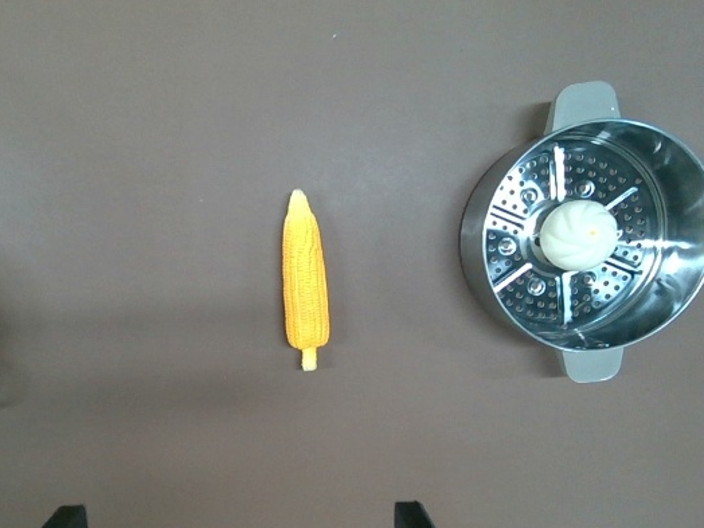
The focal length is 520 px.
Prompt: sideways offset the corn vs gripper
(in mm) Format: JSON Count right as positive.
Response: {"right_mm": 46}

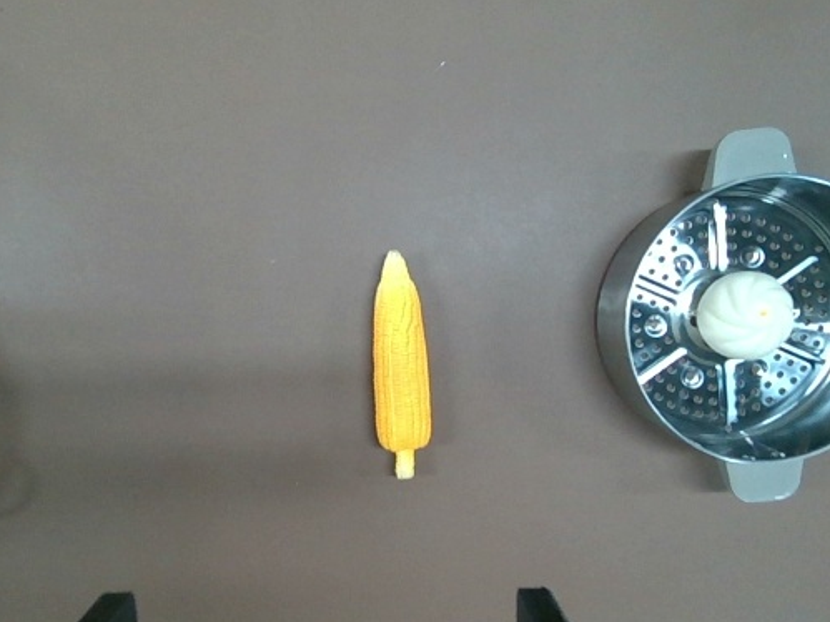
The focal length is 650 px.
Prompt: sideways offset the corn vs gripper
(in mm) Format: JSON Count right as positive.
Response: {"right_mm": 42}

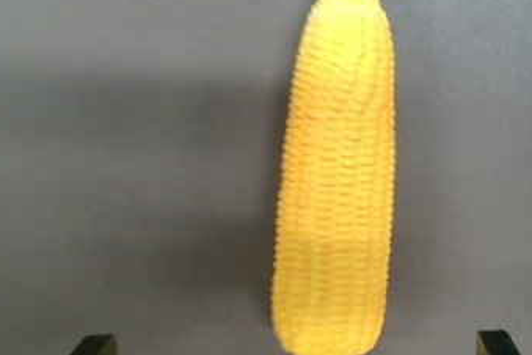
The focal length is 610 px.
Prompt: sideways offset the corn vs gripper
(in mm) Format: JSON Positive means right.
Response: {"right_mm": 11}

